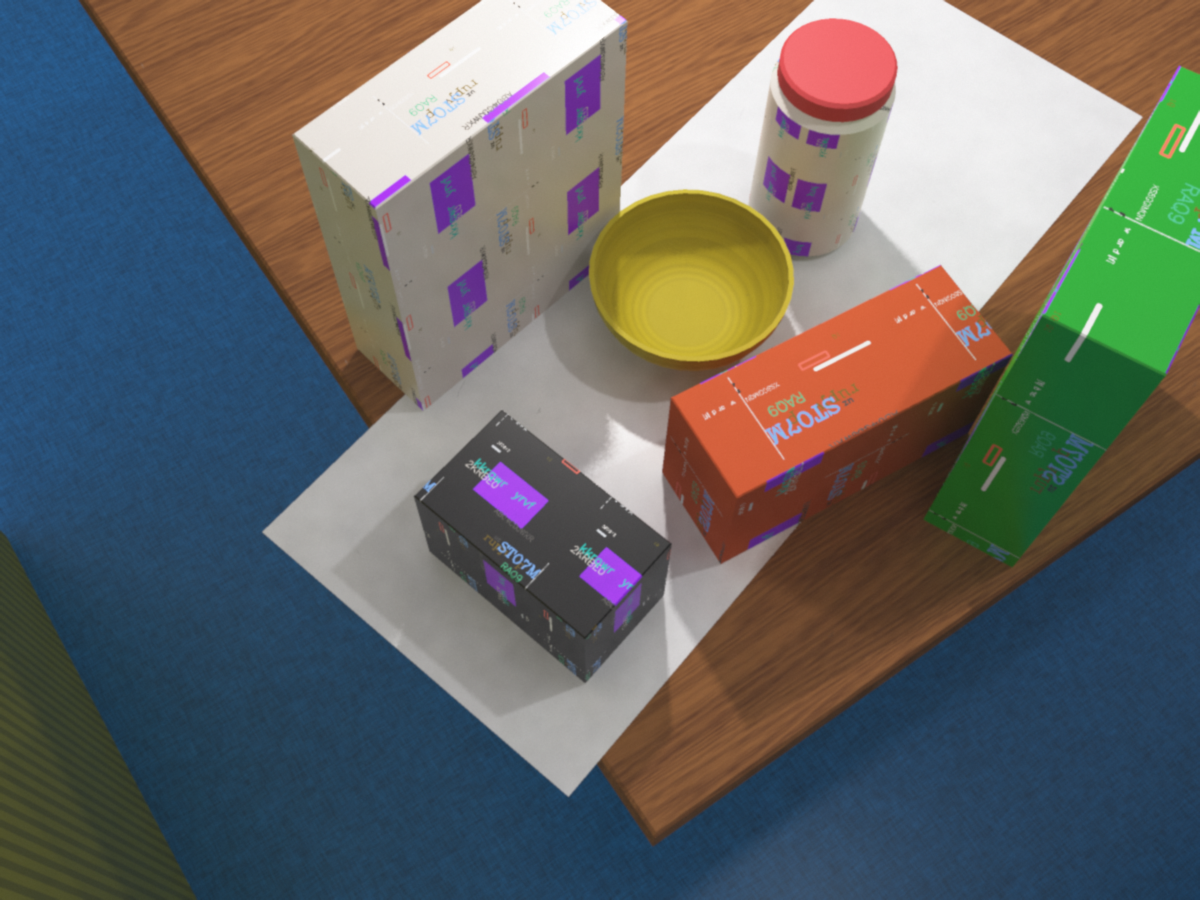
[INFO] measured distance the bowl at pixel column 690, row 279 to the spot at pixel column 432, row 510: 9.8 inches
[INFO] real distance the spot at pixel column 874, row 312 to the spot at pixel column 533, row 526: 8.6 inches
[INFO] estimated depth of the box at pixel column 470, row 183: 25.9 inches
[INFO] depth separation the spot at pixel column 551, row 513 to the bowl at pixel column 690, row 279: 6.0 inches
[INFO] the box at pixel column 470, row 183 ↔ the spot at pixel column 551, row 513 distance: 6.7 inches
